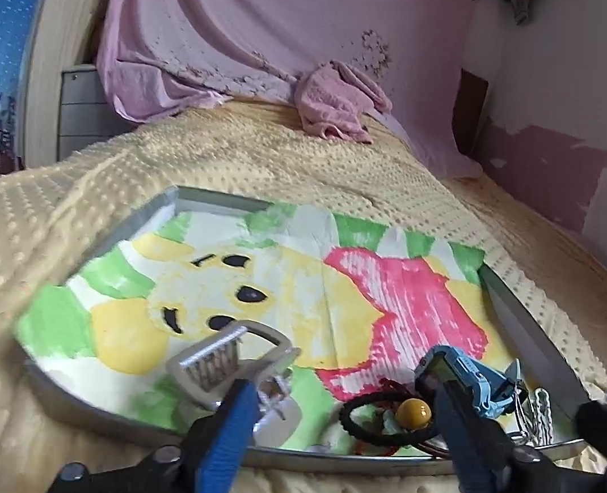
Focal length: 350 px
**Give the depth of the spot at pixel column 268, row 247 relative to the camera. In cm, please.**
32 cm

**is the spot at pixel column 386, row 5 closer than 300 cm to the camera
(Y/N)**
Y

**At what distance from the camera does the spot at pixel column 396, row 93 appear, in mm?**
1500 mm

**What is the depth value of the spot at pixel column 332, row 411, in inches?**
7 in

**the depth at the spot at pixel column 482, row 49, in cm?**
146 cm

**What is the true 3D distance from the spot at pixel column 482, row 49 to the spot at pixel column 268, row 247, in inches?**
72 in

